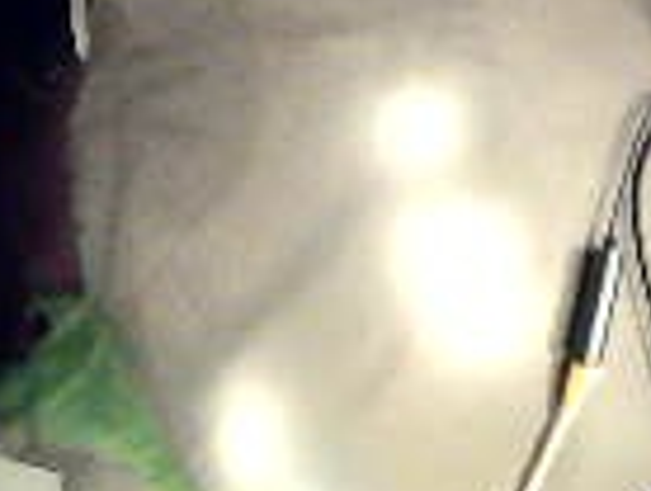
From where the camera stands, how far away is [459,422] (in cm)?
14.4

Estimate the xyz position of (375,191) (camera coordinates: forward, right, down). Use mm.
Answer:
(133, 18, -21)

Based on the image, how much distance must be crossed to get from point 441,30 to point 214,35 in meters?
0.093

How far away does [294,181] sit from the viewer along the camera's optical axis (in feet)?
0.421

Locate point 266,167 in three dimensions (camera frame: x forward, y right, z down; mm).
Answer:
(127, -21, -27)

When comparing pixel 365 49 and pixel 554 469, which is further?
pixel 554 469

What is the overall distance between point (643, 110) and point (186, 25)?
25.7 centimetres

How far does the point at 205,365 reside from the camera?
126 millimetres

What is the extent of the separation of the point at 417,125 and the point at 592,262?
4.63 inches

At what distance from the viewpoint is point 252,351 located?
0.129 meters

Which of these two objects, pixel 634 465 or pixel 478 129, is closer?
pixel 478 129

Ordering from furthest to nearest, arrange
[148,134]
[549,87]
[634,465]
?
[634,465], [549,87], [148,134]

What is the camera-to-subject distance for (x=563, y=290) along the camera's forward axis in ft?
0.493

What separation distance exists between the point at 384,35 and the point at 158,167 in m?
0.098

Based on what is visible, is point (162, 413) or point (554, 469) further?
point (554, 469)

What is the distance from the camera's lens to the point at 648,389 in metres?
0.170

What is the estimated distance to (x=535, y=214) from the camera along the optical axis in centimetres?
14.5

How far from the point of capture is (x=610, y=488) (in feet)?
0.556

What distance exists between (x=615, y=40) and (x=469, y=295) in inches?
7.54

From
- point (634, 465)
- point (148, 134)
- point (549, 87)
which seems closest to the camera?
point (148, 134)

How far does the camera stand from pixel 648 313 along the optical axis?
16.5 centimetres

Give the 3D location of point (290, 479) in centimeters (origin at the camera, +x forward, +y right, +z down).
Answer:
(13.3, -2.0, 9.4)

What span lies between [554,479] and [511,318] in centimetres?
11.8
